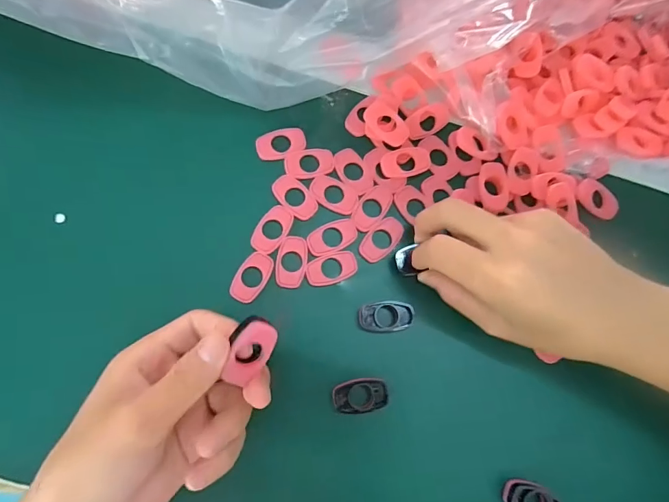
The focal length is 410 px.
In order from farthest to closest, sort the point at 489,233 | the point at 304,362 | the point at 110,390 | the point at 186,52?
1. the point at 304,362
2. the point at 186,52
3. the point at 489,233
4. the point at 110,390

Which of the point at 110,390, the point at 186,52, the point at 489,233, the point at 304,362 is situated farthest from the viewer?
the point at 304,362

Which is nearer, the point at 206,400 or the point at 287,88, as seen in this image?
the point at 206,400

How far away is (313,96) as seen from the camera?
281 millimetres

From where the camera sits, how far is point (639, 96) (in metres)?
0.296

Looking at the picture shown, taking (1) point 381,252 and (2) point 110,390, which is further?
(1) point 381,252

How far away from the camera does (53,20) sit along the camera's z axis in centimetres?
20.3

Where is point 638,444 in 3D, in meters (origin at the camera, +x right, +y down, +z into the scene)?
(0.204, 0.130, 0.272)

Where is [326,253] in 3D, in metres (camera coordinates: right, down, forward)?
(-0.005, 0.001, 0.259)

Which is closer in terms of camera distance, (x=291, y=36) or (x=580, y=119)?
(x=291, y=36)

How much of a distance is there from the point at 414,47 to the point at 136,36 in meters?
0.166

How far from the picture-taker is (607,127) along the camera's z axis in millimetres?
282

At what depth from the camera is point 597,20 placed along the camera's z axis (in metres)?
0.310

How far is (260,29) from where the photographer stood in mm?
244

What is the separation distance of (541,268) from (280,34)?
0.649 ft

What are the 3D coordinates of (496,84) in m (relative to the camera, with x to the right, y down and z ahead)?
(0.106, -0.109, 0.269)

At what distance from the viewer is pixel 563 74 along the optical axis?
291mm

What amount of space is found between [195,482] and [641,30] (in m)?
0.420

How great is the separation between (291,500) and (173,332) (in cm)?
13.0

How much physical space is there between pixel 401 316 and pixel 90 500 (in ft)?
0.586

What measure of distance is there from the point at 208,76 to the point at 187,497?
0.804 ft

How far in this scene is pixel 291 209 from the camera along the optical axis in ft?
0.863

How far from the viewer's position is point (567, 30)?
1.013 ft
